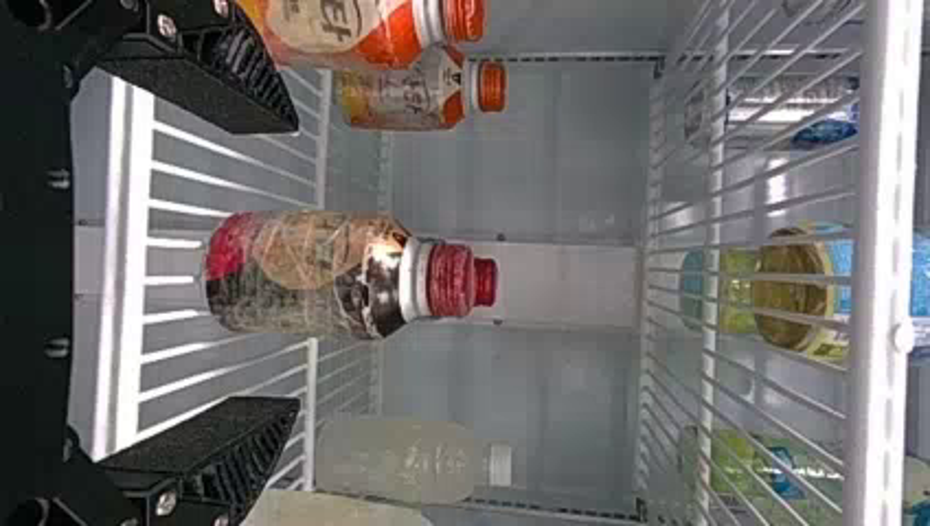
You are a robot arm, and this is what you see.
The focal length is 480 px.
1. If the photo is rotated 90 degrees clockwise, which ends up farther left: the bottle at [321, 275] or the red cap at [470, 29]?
The bottle
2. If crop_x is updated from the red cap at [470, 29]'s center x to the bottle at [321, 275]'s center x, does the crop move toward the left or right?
Left
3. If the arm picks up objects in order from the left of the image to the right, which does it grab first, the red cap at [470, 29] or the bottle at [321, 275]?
The bottle
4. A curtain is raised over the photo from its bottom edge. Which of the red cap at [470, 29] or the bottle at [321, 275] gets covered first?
The bottle
